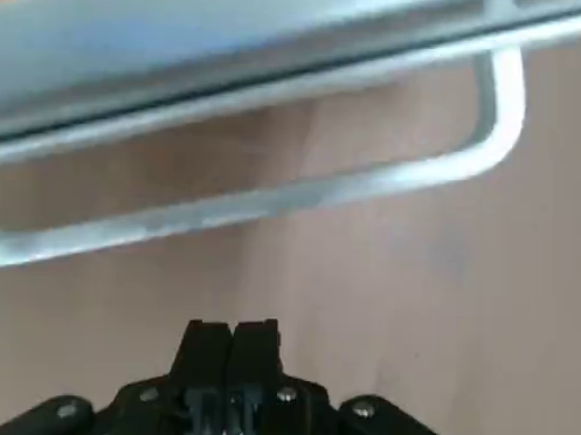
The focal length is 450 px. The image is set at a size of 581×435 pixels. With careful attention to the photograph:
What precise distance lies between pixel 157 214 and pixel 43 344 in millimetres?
367

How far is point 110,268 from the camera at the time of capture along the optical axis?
0.397 m

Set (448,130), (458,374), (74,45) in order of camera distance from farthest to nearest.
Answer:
(458,374) > (448,130) > (74,45)

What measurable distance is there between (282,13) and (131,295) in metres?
0.375

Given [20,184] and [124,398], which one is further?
[20,184]

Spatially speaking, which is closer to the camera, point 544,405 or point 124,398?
point 124,398

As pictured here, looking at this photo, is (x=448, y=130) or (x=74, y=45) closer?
(x=74, y=45)

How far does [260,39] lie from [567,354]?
1.409 feet

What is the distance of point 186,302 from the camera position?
1.312 feet

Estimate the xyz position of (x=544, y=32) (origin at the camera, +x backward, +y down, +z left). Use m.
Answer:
(-0.107, -0.043, -0.059)

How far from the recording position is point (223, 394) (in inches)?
4.14

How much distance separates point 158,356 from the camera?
41.0 cm

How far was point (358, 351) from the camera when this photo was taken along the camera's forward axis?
403mm

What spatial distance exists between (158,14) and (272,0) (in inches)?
0.71

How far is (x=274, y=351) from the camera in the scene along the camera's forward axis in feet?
0.391

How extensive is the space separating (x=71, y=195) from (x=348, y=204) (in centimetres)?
24.1

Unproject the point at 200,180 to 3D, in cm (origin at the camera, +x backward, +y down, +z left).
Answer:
(-38.1, -3.1, 7.7)

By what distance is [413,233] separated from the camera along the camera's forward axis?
38.3 centimetres

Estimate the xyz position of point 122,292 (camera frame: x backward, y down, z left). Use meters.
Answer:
(-0.400, 0.068, 0.152)

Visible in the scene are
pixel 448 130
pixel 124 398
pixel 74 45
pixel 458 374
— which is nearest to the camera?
pixel 74 45

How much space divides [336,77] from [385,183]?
30 millimetres

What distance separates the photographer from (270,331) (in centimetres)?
12.8

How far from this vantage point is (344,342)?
1.319 ft
